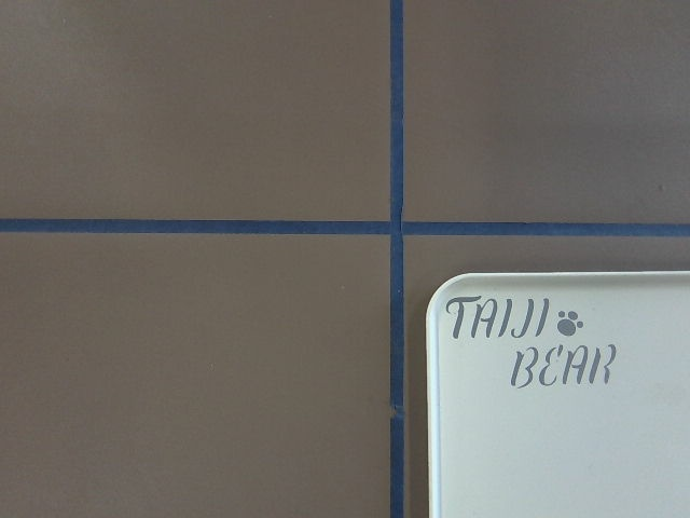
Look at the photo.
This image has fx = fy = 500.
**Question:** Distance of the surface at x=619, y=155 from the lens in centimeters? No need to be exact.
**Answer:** 39 centimetres

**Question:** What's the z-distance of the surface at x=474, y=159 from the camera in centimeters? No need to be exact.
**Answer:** 38 centimetres

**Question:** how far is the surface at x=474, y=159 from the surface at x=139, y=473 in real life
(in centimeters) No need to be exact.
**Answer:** 34 centimetres

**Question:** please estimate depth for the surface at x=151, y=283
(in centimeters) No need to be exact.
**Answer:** 37 centimetres

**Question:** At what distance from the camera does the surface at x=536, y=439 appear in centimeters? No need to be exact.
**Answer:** 37 centimetres

